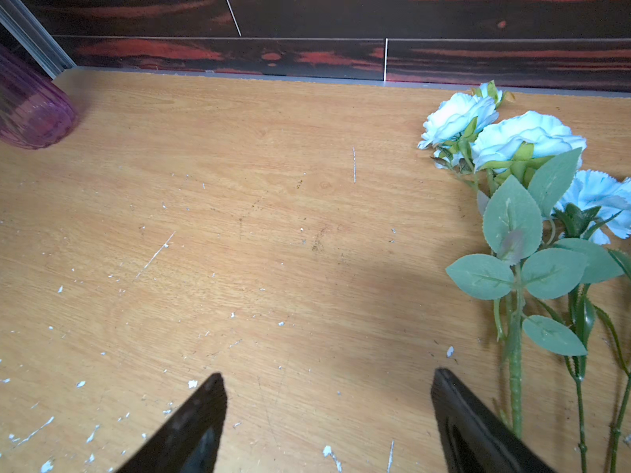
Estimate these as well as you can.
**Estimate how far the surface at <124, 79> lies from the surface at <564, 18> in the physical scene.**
66.2cm

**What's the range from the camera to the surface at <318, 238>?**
27.0cm

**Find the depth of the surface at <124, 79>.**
49.5cm

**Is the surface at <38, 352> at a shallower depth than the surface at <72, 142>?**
Yes

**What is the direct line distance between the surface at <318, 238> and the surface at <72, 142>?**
43.6cm

